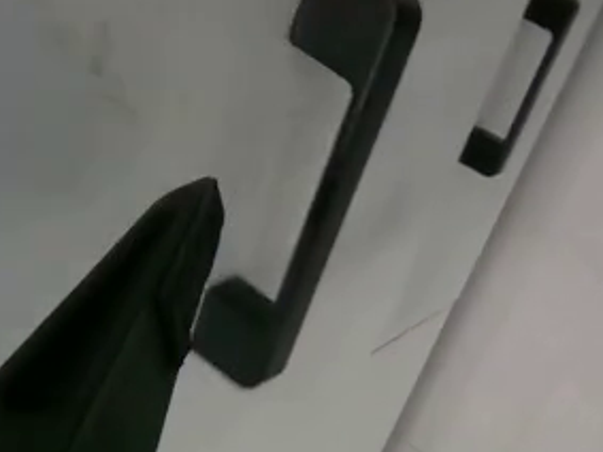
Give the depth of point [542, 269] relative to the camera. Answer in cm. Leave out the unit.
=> 55
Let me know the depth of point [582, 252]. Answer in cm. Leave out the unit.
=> 52
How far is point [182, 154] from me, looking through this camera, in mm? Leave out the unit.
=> 187
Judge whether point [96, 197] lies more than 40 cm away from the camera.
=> no
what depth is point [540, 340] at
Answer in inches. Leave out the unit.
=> 22
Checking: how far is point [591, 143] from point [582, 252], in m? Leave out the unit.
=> 0.09
